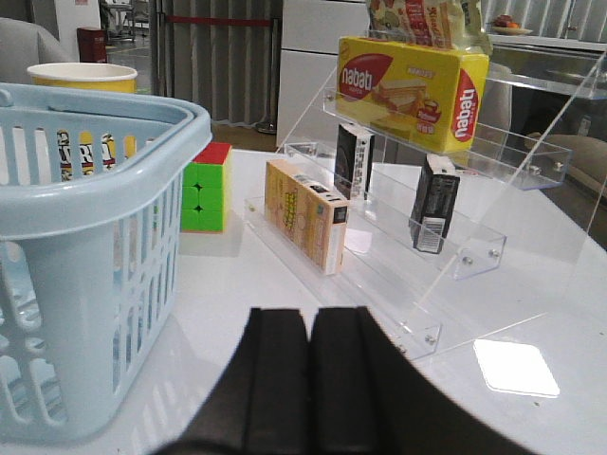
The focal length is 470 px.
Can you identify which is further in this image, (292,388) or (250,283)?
(250,283)

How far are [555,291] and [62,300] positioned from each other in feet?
1.60

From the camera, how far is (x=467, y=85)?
0.43 meters

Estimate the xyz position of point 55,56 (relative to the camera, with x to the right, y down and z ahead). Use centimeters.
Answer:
(-82.0, -53.6, 157.8)

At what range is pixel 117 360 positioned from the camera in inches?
11.96

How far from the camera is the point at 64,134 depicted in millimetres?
402

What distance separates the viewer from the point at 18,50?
1.50 metres

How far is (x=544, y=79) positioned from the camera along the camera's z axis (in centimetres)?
41.7

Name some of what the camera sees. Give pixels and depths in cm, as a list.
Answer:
- orange carton [305, 223]: 51.7 cm
- yellow nabati box [413, 80]: 46.9 cm
- colour cube [207, 186]: 55.4 cm

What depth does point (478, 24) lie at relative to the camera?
1.551ft

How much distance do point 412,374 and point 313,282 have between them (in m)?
0.41

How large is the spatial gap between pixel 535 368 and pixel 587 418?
0.06m

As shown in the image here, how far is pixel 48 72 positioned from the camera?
54.4cm

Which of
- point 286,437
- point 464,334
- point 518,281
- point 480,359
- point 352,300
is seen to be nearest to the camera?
point 286,437

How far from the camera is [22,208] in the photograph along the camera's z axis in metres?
0.19

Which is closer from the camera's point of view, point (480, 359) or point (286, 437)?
point (286, 437)

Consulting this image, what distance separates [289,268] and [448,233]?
0.18m

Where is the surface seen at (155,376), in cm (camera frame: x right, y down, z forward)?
(-11.1, 12.2, 35.8)
